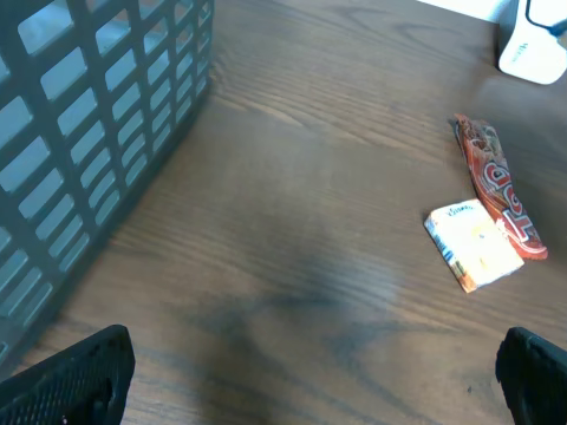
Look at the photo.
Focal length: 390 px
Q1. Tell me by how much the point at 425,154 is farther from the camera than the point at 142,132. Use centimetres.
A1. 12.9

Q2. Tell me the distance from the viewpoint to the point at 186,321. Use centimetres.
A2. 28.4

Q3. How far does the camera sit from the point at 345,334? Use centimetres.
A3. 29.2

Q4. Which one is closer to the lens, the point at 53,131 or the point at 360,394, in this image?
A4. point at 53,131

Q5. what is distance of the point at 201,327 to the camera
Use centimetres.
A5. 28.4

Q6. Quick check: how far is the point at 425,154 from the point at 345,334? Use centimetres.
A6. 21.8

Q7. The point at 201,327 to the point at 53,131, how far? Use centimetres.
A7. 16.3

